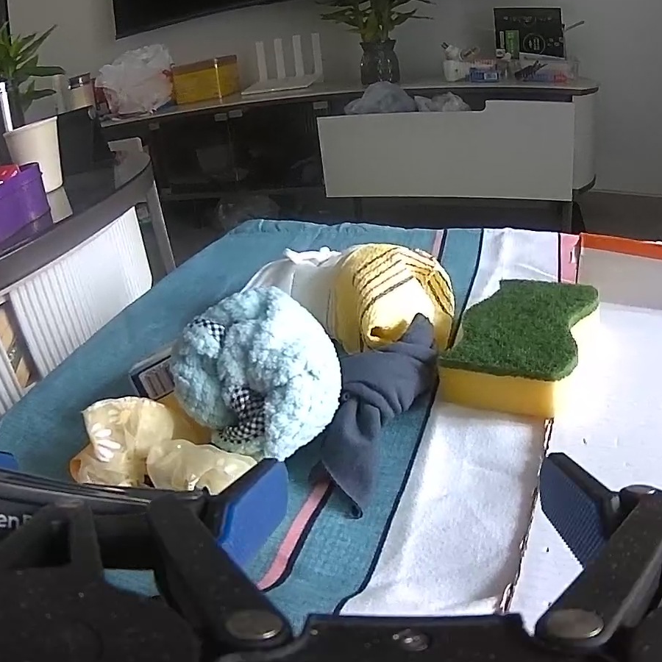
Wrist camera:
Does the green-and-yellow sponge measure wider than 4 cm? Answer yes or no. Yes
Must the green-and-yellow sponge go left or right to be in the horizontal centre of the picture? Left
